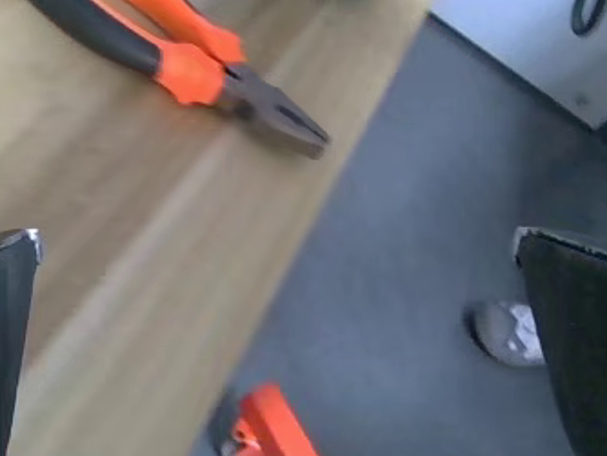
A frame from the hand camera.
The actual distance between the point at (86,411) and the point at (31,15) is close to 172mm.
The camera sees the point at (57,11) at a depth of 284mm.
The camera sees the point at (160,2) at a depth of 315mm.
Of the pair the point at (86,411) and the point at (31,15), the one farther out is the point at (31,15).
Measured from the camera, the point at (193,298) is 250mm away.
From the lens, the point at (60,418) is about 203mm away.
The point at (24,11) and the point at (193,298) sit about 144mm from each other.
